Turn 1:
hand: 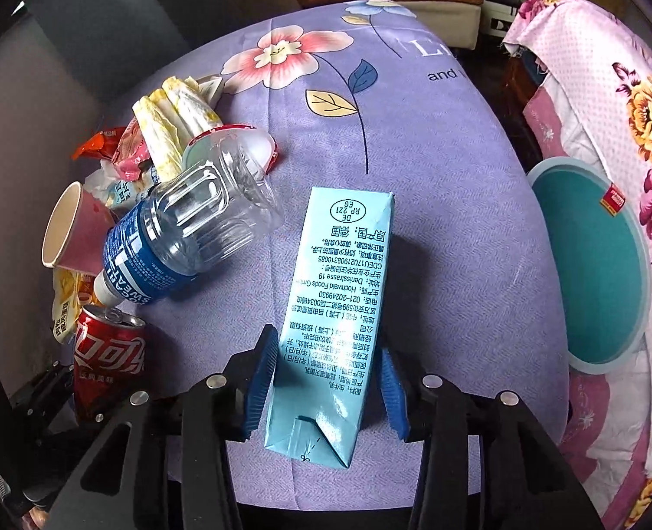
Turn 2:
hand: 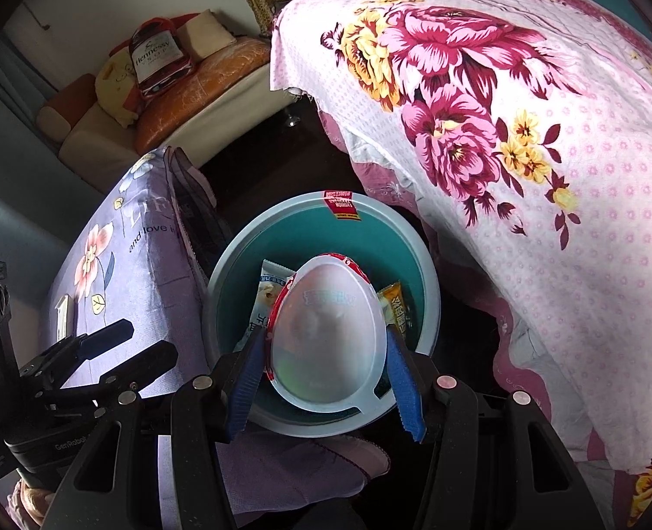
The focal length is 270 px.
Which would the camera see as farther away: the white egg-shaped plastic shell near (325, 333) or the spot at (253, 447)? The spot at (253, 447).
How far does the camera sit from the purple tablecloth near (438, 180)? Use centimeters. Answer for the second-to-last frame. About 15.9 cm.
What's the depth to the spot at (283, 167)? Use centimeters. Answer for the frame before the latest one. About 18.7 cm.
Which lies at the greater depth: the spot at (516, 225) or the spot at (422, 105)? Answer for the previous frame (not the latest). The spot at (422, 105).
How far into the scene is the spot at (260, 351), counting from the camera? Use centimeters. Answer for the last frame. About 10.5 cm.
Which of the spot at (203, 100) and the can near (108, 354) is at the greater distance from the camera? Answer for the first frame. The spot at (203, 100).
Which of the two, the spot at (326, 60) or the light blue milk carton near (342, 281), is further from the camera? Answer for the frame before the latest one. The spot at (326, 60).
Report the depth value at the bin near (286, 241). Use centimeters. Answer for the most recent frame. About 31.4 cm.
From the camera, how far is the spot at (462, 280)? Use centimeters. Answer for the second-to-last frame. About 13.9 cm.
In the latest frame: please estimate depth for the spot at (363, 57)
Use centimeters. About 23.0 cm.
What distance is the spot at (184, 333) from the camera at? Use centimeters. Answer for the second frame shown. About 21.7 cm.
